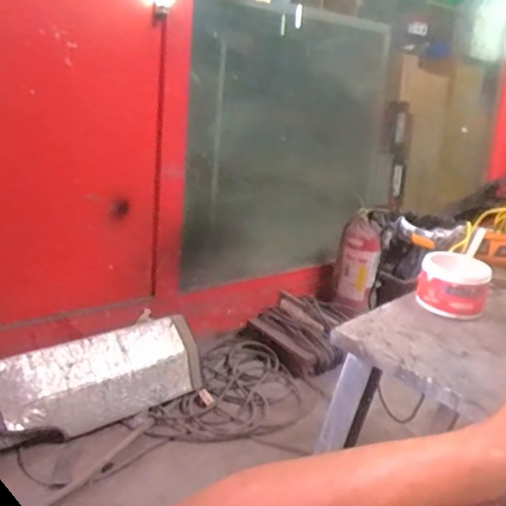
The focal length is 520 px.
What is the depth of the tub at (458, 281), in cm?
86.0
